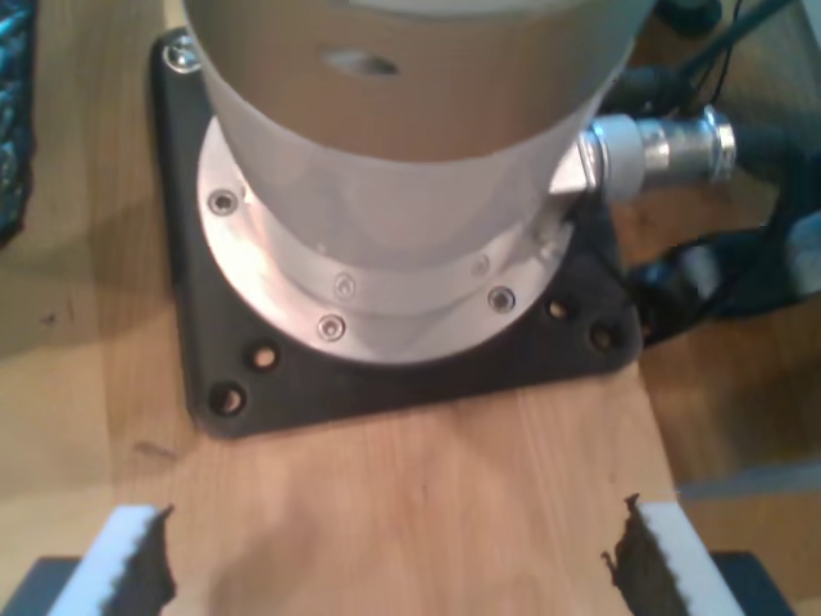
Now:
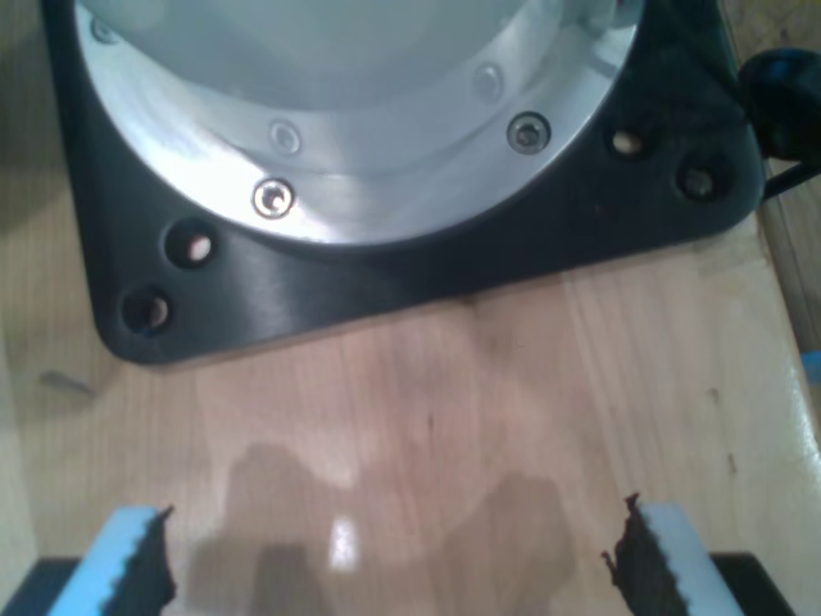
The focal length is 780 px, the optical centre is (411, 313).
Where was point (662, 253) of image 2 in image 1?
[580, 382]
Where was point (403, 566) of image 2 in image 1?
[402, 594]
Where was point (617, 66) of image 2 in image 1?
[556, 264]
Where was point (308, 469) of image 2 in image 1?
[335, 520]
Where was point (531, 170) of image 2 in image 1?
[502, 323]
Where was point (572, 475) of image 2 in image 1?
[521, 530]
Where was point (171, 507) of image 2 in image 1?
[231, 546]
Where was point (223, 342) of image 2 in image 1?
[282, 424]
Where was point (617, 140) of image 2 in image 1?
[552, 308]
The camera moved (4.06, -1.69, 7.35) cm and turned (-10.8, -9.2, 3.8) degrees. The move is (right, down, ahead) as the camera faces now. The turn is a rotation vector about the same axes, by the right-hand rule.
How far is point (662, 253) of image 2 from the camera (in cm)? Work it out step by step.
Same point in image 1: (580, 382)
Lens distortion: small
With the camera's turn undone = (580, 382) rotated by (10.8, 9.2, -3.8) degrees = (717, 218)
Disparity in x = 717 − 662 = 55 px
Pixels from centre = 717 − 411 = 306 px
Depth = (focal length × move right − pixels from centre × move ahead) / disparity = (780 × 4.06 − 306 × 7.35) / 55 = (3166.8 − 2249.1) / 55 = 917.7 / 55 = 16.7 cm
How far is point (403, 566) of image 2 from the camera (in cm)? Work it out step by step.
Same point in image 1: (402, 594)
Lens distortion: small
With the camera's turn undone = (402, 594) rotated by (10.8, 9.2, -3.8) degrees = (539, 435)
Disparity in x = 539 − 403 = 136 px
Pixels from centre = 539 − 411 = 128 px
Depth = (focal length × move right − pixels from centre × move ahead) / disparity = (780 × 4.06 − 128 × 7.35) / 136 = (3166.8 − 940.8) / 136 = 2226 / 136 = 16.4 cm
